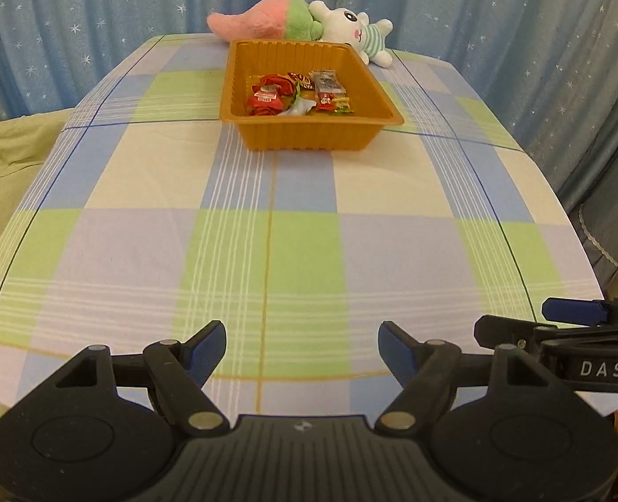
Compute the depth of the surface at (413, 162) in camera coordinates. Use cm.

42.5 cm

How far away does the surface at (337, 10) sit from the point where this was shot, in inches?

20.7 in

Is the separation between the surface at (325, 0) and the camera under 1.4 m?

Yep

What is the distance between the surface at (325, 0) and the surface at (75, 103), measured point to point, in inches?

34.0 in

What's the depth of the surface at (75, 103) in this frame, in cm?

82.2 cm

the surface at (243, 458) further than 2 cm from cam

Yep

